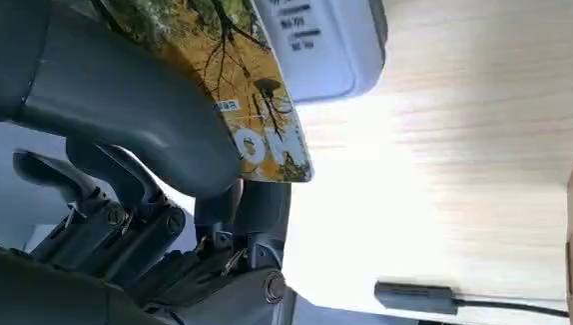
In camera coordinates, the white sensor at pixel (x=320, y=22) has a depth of 0.11 m.
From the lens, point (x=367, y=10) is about 0.11 m away.
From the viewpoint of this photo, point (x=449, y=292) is 0.40 m away.
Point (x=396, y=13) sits 0.14 m from the camera.
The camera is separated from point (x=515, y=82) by 0.16 m.
